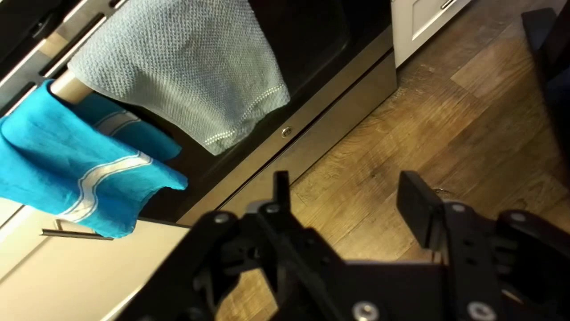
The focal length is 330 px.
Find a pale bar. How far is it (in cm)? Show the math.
Position in the image: (71, 88)
Edges: (62, 99), (79, 79)
Span in pixels = sqrt((79 - 62)**2 + (99 - 79)**2) = 26 px
True span ~ 3.2 cm
Depth = focal length * true span / span in pixels = 330 * 3.2 / 26 = 40.6 cm
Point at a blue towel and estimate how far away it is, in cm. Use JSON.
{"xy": [122, 181], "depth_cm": 55.8}
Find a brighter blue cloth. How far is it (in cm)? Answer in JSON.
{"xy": [58, 151], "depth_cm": 43.1}
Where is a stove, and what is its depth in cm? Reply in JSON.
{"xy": [312, 40], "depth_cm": 69.0}
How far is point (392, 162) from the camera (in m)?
1.070
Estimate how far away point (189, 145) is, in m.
0.661
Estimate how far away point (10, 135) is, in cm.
38.1
